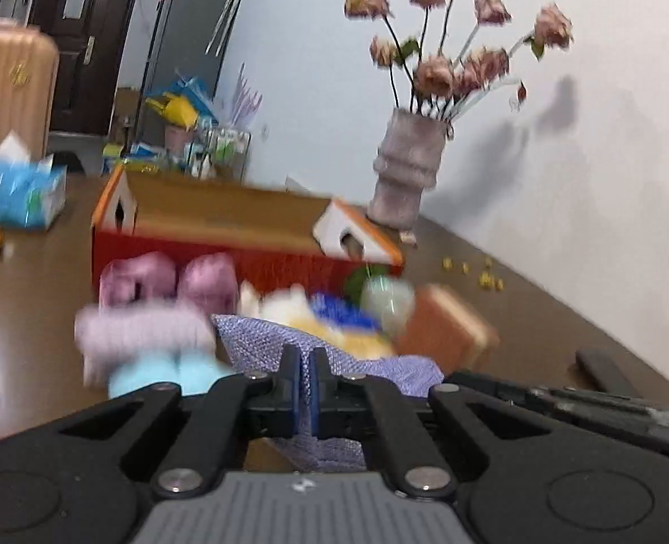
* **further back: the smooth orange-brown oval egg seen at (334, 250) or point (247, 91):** not found
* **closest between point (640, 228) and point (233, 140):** point (640, 228)
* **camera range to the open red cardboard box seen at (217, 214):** 584 mm
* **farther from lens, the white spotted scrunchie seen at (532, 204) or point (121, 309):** white spotted scrunchie not visible
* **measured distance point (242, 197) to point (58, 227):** 262 mm
